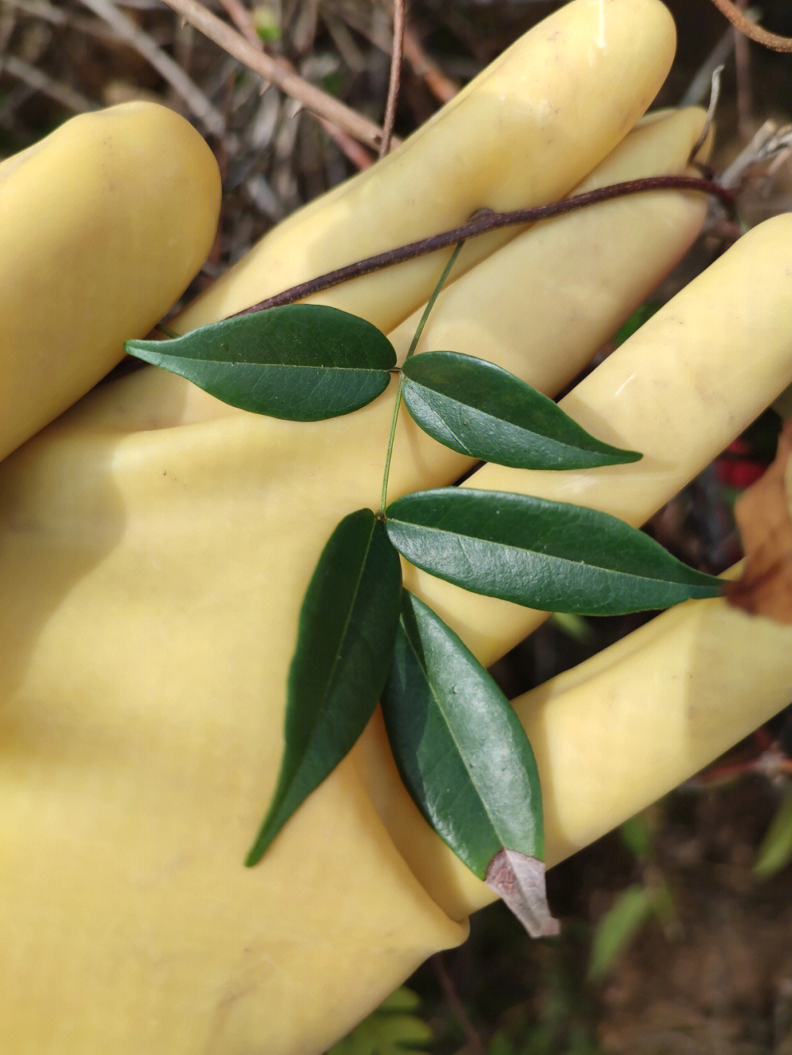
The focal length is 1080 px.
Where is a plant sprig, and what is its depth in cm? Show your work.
Position in the image: (447, 545)
Endpoints: (358, 317), (537, 935)
Span in pixels = √((537 − 358)² + (935 − 317)²) = 643 px
True span ≈ 12.4 cm
Distance = focal length × true span ÷ span in pixels = 1080 × 12.4 ÷ 643 = 20.8 cm
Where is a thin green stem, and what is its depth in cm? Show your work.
Position in the image: (401, 375)
Endpoints: (378, 514), (460, 242)
Span in pixels = √((460 − 378)² + (514 − 242)²) = 284 px
True span ≈ 5.9 cm
Distance = focal length × true span ÷ span in pixels = 1080 × 5.9 ÷ 284 = 22.4 cm
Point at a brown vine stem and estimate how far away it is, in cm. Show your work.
Position in the image: (482, 227)
Endpoints: (233, 315), (719, 185)
Span in pixels = √((719 − 233)² + (315 − 185)²) = 503 px
True span ≈ 10.7 cm
Distance = focal length × true span ÷ span in pixels = 1080 × 10.7 ÷ 503 = 23.0 cm
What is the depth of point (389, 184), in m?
0.23
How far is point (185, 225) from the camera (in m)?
0.22
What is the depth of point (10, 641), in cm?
21.1
